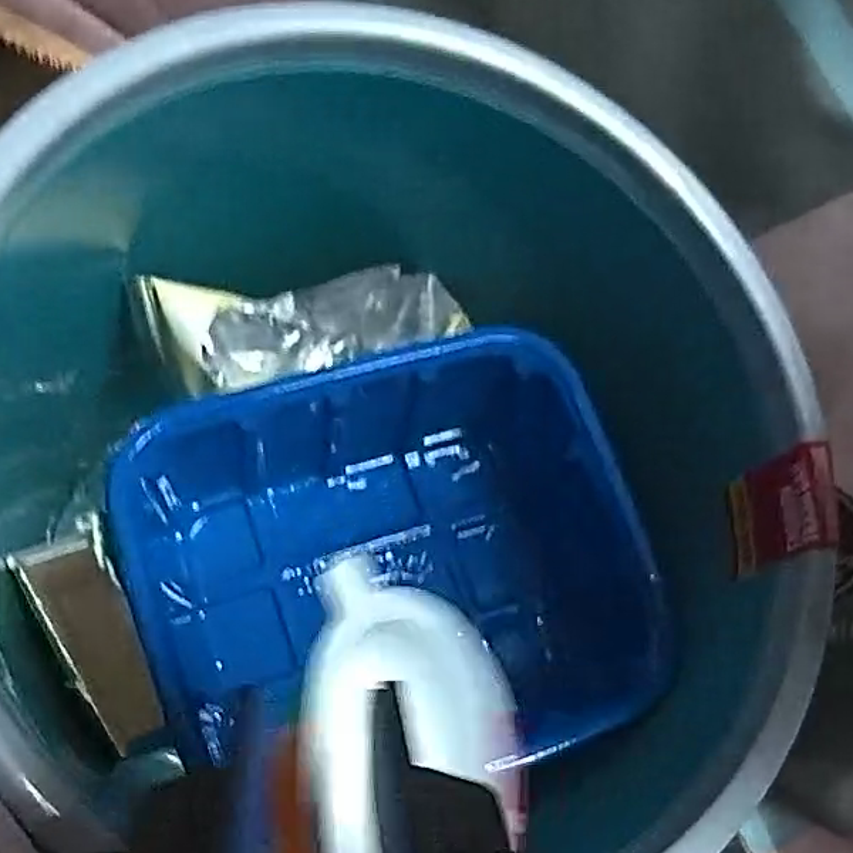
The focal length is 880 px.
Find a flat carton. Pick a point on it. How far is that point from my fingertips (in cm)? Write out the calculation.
Where the fingertips would meet: at (308, 726), depth ≈ 13.1 cm
Flat carton: at (86, 627), depth ≈ 24.9 cm
Forward = object depth − fingertip depth = 24.9 − 13.1 = 11.8 cm
Right of the fingertips ≈ -6.6 cm
Down from the fingertips ≈ 0.3 cm
Total distance = √(forward² + right² + down²) = √(11.8² + (-6.6)² + 0.3²) = 13.5 cm
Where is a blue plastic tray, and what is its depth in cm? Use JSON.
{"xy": [420, 499], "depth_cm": 29.7}
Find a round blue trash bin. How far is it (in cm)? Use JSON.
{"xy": [789, 570], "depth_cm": 20.9}
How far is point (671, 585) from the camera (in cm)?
25.3
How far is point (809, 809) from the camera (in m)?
0.348
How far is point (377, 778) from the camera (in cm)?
10.1
